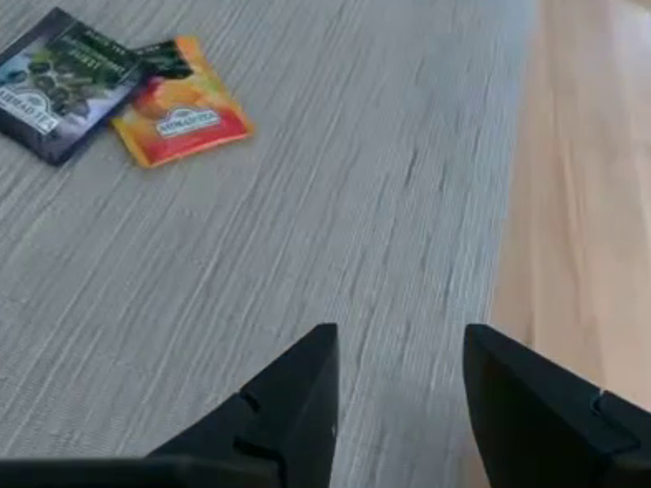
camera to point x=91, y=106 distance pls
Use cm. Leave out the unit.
28.1
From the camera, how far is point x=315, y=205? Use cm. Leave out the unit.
28.9
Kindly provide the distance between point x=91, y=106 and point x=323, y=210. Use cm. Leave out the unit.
12.9
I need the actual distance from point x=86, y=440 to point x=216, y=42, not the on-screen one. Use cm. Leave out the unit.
22.9
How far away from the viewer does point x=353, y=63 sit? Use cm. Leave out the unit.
34.9
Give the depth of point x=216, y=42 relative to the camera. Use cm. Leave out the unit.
32.7
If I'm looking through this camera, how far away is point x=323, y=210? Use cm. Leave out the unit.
28.9
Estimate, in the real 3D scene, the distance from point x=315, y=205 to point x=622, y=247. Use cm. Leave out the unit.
20.4
